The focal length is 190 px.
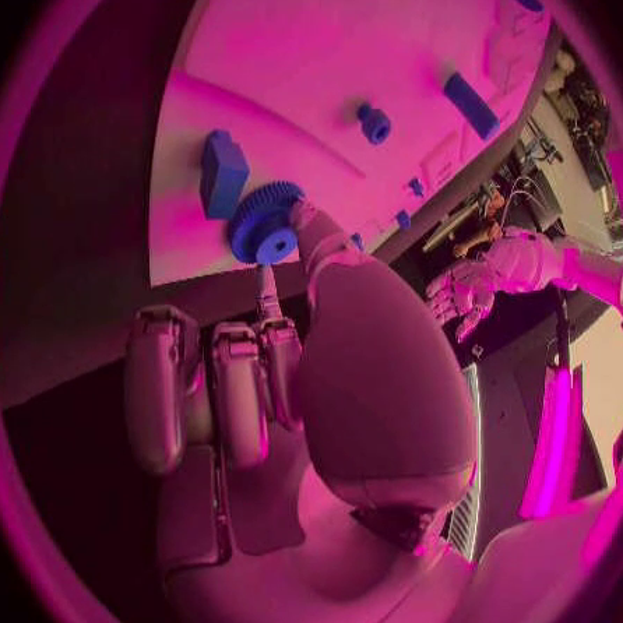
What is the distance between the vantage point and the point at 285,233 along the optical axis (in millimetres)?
120

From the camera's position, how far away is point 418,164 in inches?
6.40

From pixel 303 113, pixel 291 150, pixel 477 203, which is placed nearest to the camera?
pixel 303 113

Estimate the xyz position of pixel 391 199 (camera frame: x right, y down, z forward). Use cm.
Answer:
(10.3, -11.6, 21.2)

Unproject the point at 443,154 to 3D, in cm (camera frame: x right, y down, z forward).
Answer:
(14.9, -14.2, 15.2)

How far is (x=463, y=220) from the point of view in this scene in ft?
3.790

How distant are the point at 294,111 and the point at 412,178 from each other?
0.642 ft

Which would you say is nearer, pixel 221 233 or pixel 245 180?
pixel 245 180

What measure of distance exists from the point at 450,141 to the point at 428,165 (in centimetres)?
3.5

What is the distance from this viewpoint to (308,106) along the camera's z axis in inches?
2.34

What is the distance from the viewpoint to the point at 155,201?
0.066m

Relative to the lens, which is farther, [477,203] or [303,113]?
[477,203]

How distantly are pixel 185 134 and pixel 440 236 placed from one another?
1855 mm

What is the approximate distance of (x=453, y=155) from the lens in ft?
0.544

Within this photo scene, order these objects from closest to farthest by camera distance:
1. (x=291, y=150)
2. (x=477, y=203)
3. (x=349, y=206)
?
(x=291, y=150) → (x=349, y=206) → (x=477, y=203)

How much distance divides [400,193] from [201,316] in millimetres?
280

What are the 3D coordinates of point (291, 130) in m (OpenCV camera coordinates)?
(-0.011, -0.073, 0.078)

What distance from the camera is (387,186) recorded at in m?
0.179

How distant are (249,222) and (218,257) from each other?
0.046m

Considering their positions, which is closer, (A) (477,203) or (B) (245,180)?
(B) (245,180)

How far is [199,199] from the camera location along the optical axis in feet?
0.269

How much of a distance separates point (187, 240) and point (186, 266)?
23mm

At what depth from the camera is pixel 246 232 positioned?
0.364 ft
